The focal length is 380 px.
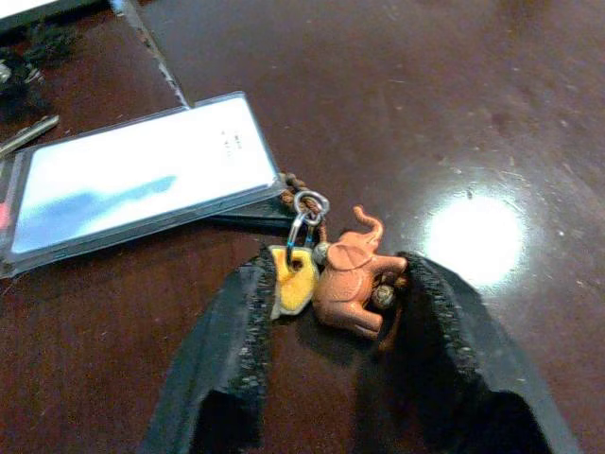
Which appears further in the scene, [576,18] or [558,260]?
[576,18]

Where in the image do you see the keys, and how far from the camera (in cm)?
[326, 274], 10.7 cm

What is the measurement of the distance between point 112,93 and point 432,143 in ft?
0.481

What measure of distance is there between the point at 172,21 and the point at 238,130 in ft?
0.354

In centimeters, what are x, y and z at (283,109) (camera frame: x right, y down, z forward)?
(-0.9, -5.0, 16.3)

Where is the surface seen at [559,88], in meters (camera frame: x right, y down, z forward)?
(0.107, -0.058, 0.160)

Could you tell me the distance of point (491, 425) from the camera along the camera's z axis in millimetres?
72

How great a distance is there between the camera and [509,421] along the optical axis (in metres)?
0.070

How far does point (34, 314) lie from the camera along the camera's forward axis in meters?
0.121

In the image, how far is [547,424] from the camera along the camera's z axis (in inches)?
2.52

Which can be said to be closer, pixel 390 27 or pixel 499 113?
pixel 499 113

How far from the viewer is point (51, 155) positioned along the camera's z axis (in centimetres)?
14.7

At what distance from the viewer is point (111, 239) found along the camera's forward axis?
12.6cm

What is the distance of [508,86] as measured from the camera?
163 mm

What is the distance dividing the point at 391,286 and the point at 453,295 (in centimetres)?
2.3

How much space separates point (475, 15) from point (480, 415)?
0.632ft

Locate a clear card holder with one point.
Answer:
[132,184]

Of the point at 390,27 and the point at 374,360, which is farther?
the point at 390,27

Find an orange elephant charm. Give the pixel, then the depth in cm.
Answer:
(352,276), 10.4 cm

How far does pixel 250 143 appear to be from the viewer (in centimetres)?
14.2
